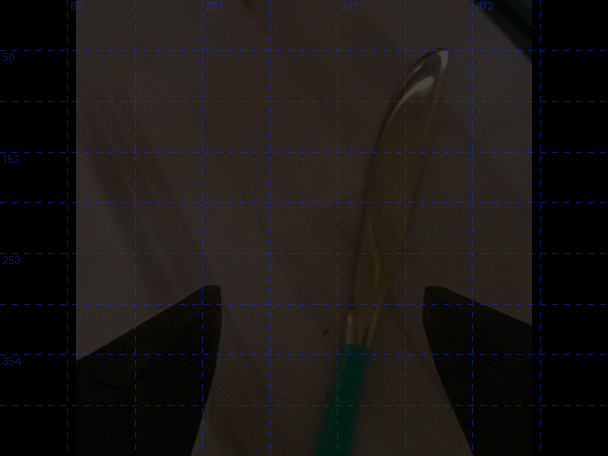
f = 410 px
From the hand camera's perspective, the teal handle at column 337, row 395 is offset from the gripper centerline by 3.8 centimeters down.
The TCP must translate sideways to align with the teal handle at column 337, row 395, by 0.4 centimeters right.
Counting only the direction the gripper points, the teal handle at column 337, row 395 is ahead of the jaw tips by 0.8 centimeters.
